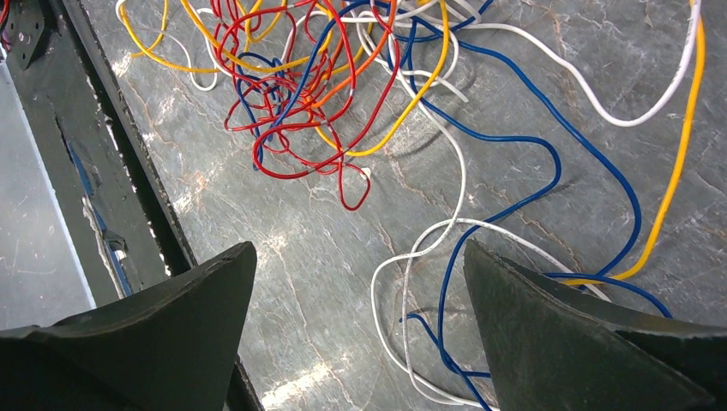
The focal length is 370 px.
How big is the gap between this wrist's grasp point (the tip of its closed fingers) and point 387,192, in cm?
4.6

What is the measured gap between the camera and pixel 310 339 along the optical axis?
0.713 ft

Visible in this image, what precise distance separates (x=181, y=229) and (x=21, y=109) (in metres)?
0.28

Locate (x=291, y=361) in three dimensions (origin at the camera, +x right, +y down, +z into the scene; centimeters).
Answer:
(-4.3, 9.6, 22.7)

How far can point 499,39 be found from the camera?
0.15 m

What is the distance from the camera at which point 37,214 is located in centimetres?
38.7

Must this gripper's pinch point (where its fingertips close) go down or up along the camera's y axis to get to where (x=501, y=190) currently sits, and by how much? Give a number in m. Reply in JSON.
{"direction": "up", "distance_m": 0.024}

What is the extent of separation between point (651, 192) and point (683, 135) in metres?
0.02

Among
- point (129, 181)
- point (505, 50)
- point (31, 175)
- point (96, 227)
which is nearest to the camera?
point (505, 50)

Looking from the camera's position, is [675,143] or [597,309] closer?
[597,309]

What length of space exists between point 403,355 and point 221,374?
10.2cm

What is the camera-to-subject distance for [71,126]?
0.34 meters

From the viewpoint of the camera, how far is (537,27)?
147 mm

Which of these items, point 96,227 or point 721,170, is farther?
point 96,227

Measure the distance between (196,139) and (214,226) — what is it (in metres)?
0.06

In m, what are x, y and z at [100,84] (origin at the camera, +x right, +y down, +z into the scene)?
(-0.227, -0.106, 0.319)

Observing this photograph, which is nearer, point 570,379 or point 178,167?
point 570,379

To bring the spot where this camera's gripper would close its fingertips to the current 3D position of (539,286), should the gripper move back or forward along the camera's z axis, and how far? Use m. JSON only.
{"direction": "back", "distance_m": 0.055}

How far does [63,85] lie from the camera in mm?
343

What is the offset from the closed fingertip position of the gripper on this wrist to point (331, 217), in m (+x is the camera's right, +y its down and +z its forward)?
(-0.015, -0.011, 0.055)

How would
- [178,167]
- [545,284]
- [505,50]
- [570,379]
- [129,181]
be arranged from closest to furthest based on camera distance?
[570,379] → [545,284] → [505,50] → [178,167] → [129,181]

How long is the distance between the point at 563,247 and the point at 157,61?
273 millimetres

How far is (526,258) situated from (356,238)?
0.08 m

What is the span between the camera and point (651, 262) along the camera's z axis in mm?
134

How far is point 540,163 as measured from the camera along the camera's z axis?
150mm

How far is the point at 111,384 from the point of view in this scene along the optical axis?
2.53 inches

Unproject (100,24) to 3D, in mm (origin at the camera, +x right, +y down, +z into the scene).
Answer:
(-220, -153, 309)
